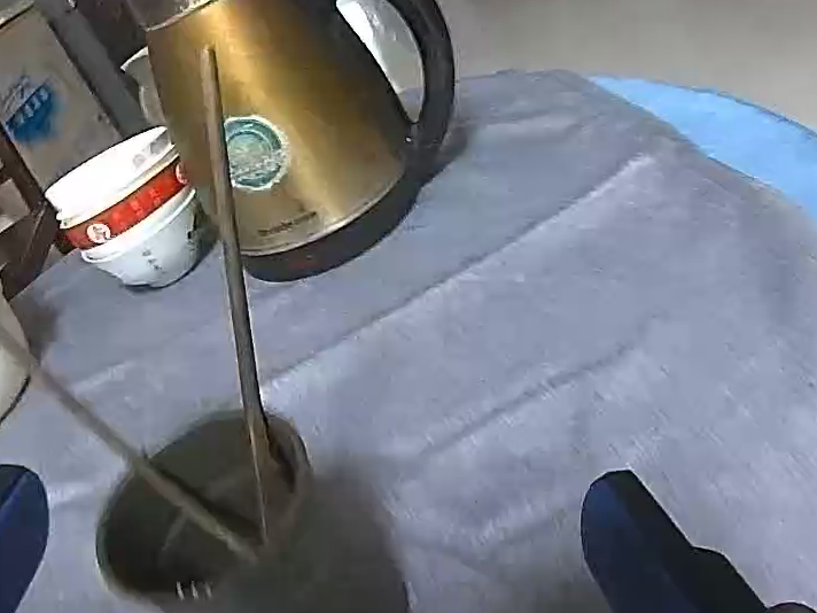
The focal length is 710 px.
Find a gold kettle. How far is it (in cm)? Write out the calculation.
Location: (329, 163)
Edge pixels: (162, 112), (449, 116)
Apparent size = √((449 − 162)² + (116 − 112)²) = 287 px
True size ≈ 19.9 cm
Depth = focal length × true size / apparent size = 710 × 19.9 / 287 = 49.2 cm
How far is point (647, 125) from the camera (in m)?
0.44
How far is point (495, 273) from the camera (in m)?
0.40
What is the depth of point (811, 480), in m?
0.21
